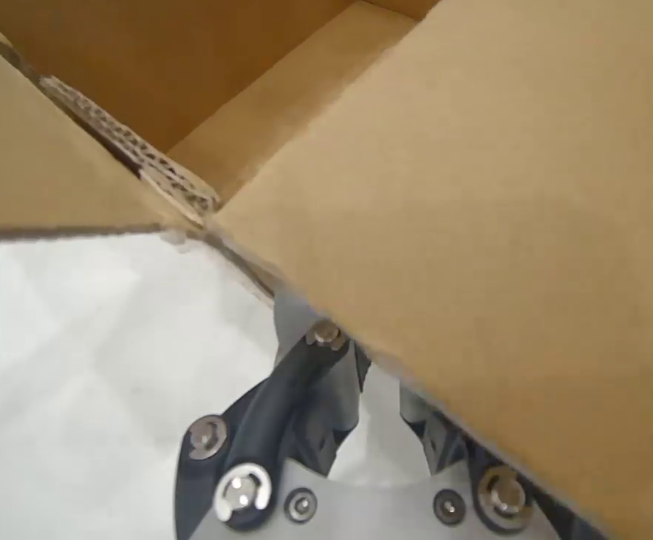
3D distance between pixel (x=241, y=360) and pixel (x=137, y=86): 8.8 inches.
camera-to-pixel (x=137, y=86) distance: 11.0 inches.
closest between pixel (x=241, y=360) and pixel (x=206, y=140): Pixel (x=241, y=360).
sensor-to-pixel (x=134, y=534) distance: 8.1 inches.
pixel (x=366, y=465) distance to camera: 7.7 inches.
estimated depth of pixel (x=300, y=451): 3.1 inches.
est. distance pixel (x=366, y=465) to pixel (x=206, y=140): 11.3 inches.
